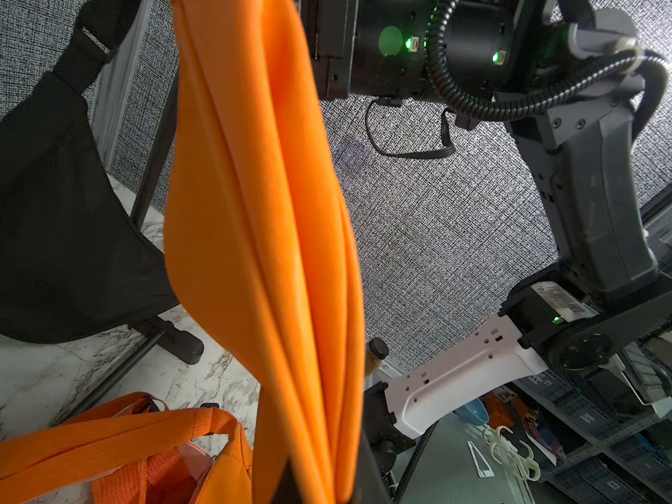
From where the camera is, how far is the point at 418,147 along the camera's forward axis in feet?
1.86

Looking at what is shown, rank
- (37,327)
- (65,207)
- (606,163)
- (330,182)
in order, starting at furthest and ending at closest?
(37,327)
(65,207)
(606,163)
(330,182)

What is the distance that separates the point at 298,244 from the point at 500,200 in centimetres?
62.0

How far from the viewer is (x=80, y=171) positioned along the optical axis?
10.20 inches

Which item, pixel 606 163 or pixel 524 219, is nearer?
pixel 606 163

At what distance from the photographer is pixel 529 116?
7.58 inches

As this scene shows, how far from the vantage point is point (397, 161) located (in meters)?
0.58

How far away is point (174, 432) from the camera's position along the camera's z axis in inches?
10.68

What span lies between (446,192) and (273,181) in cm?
58.5

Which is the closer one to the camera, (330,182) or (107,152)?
(330,182)

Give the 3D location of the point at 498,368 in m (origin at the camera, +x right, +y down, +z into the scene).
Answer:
(0.189, 0.128, 0.339)

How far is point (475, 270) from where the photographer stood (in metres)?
0.64

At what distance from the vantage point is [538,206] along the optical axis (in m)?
0.57

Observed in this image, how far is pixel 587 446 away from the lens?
76.91 inches

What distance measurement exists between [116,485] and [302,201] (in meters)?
0.35

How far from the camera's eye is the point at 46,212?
0.26m

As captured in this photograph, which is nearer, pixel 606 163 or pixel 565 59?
pixel 565 59

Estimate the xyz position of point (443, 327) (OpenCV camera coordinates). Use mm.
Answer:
(257, 172, 699)

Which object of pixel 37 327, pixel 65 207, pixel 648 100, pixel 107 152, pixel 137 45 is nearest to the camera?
pixel 648 100

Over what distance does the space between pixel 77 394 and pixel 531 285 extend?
54.5 centimetres

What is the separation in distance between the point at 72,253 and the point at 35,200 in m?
0.07

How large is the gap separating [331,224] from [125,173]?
0.80 metres

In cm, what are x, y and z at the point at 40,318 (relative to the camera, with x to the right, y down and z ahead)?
(-34.0, 7.1, 31.0)
